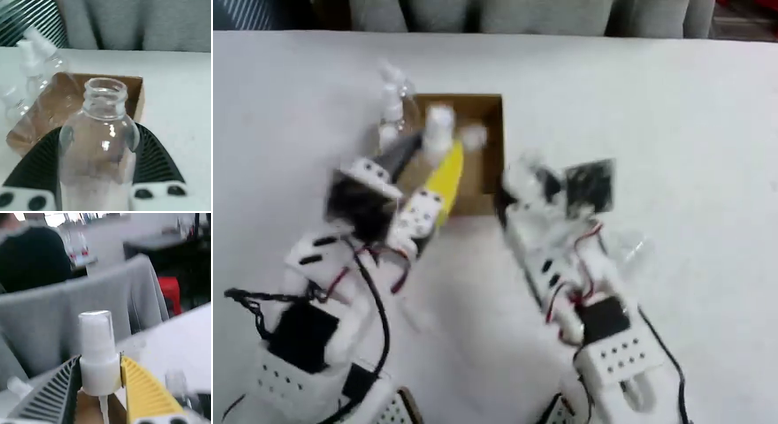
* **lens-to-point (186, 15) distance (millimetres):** 349
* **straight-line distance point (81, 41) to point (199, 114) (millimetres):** 304
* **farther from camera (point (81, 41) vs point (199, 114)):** point (81, 41)
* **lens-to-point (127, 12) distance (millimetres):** 378
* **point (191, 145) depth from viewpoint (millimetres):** 265
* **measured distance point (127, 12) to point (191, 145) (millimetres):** 268
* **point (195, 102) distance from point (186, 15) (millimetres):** 157
